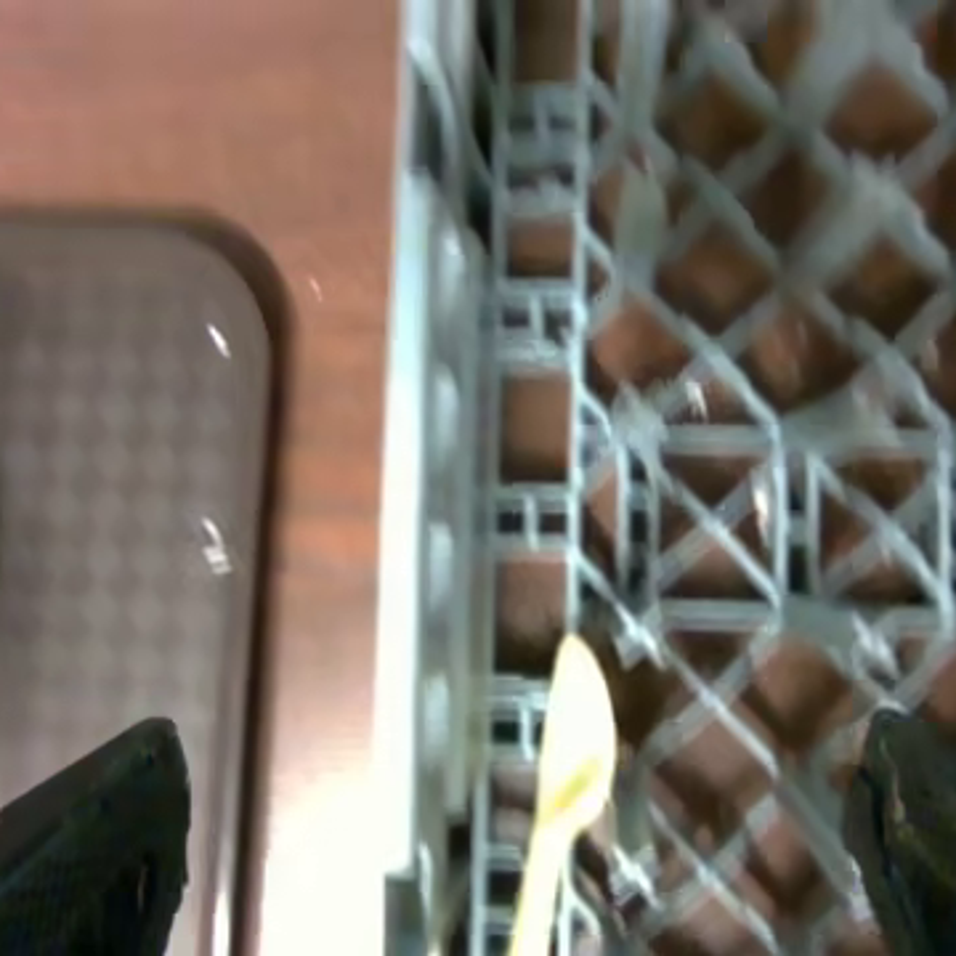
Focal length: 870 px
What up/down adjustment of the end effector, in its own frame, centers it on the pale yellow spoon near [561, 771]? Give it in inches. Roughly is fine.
5 in down.
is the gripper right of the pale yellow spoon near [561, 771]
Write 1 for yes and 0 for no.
0
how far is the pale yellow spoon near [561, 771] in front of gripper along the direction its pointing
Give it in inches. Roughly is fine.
~5 in.
